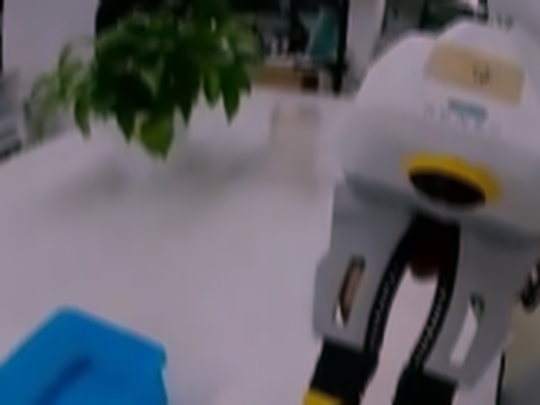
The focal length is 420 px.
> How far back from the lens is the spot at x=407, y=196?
12.9 cm.
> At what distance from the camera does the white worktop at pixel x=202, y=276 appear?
45.1 cm.
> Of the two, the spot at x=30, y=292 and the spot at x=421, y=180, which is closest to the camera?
The spot at x=421, y=180.
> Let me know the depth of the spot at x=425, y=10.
512.4 cm.
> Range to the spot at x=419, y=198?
12.5 cm.
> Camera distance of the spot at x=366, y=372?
14.5 cm.
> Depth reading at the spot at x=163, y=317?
38.5 cm.
